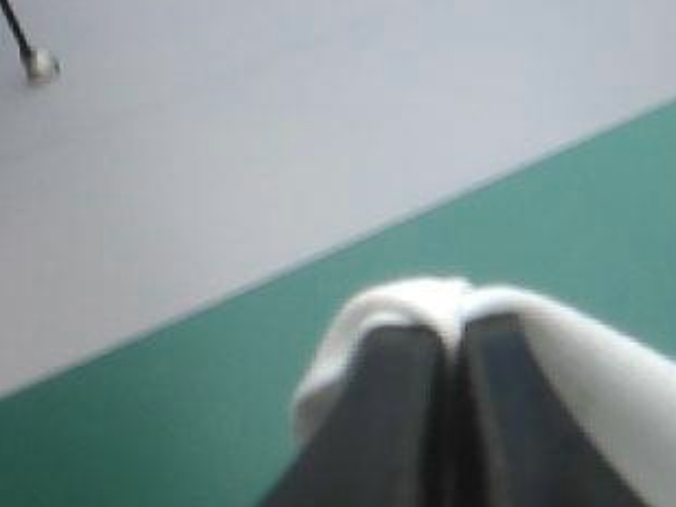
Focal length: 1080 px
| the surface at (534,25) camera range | 253 centimeters |
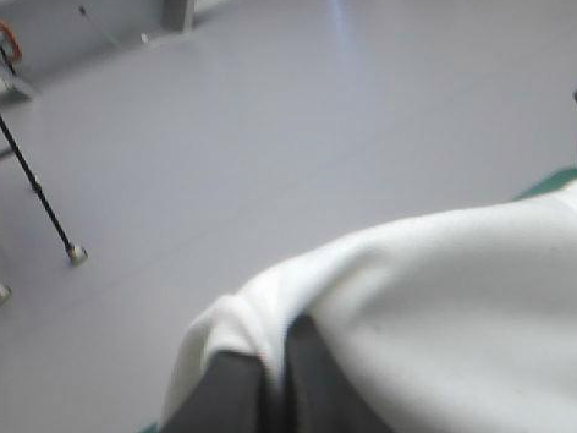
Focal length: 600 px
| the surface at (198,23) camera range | 526 centimeters |
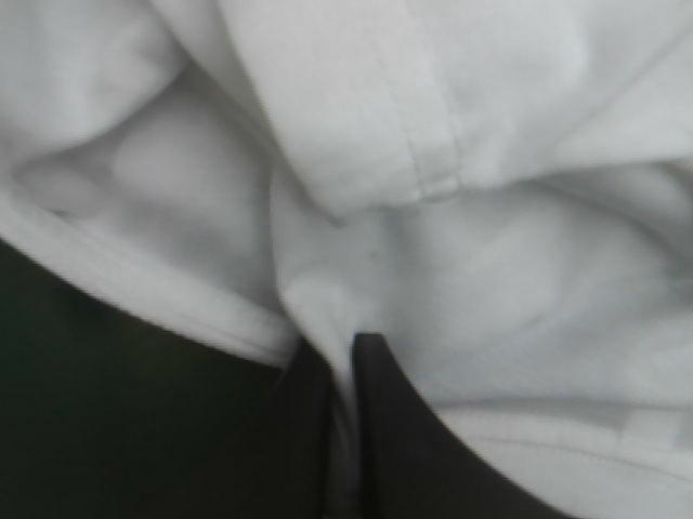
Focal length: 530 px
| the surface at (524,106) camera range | 10 centimeters |
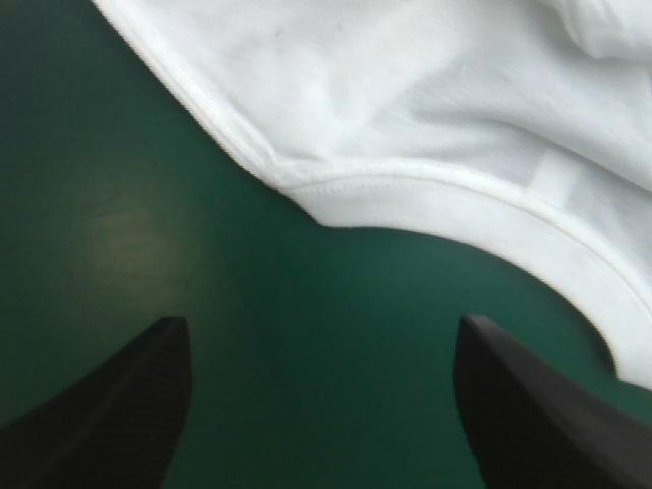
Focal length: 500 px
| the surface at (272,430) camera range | 20 centimeters |
